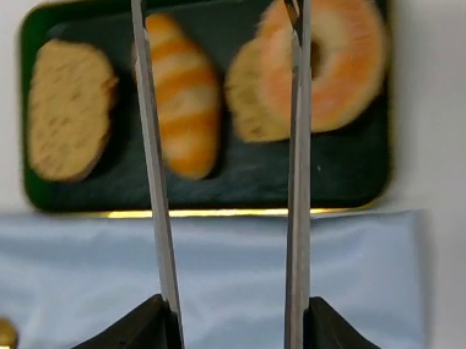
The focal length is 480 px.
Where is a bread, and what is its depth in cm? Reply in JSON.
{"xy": [75, 81], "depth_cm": 39.1}
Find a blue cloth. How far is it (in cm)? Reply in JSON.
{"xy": [64, 277], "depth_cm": 42.8}
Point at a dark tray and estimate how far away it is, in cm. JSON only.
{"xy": [218, 9], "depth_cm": 37.3}
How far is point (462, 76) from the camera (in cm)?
33.5
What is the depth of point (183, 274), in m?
0.392
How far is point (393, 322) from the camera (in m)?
0.345
